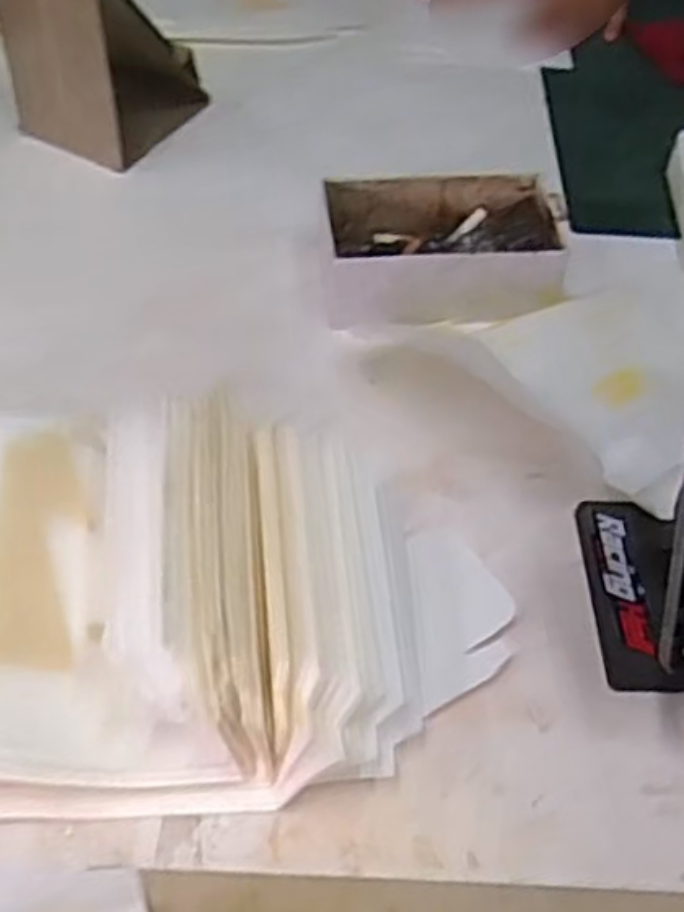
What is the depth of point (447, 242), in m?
0.645
